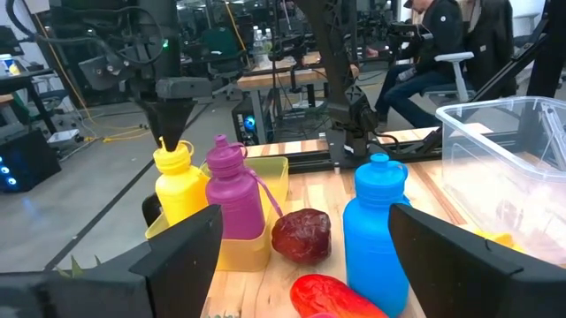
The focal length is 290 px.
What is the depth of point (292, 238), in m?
0.395
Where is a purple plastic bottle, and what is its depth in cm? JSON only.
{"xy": [233, 188], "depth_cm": 37.2}
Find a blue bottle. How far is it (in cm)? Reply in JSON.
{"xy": [378, 281], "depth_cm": 29.4}
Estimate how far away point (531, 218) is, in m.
0.327
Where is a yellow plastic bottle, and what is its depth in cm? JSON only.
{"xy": [181, 181], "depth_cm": 40.2}
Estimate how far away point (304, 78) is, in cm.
175.0
